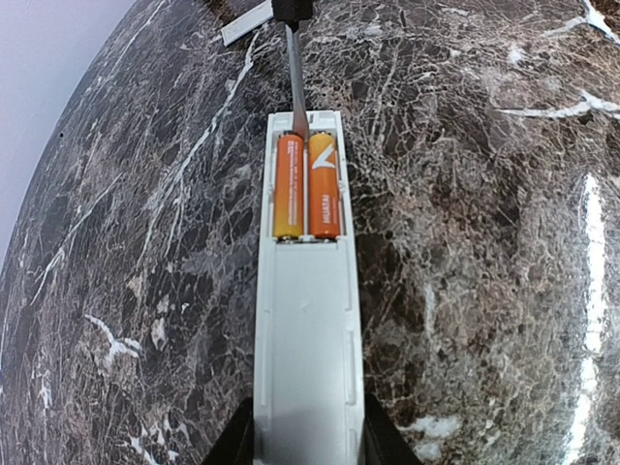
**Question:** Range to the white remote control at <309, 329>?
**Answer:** 87 mm

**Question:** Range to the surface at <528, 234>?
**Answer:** 98 mm

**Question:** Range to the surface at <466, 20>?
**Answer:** 138 mm

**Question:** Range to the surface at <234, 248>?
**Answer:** 151 mm

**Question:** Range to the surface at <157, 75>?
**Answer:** 257 mm

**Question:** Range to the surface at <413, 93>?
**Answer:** 137 mm

